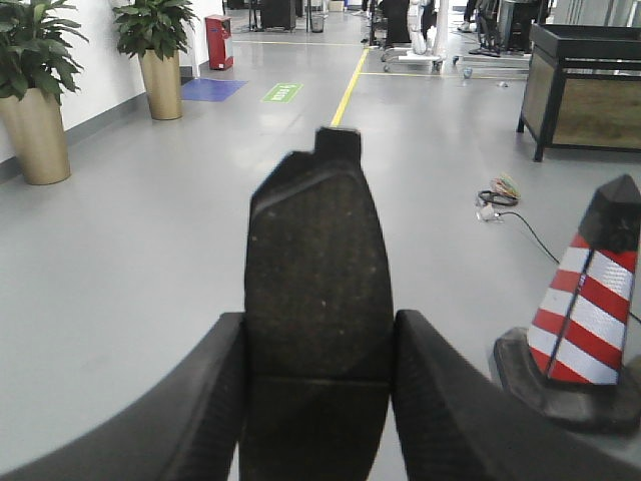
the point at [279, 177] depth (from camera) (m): 0.19
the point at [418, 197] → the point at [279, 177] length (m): 2.54
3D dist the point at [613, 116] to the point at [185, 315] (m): 2.71
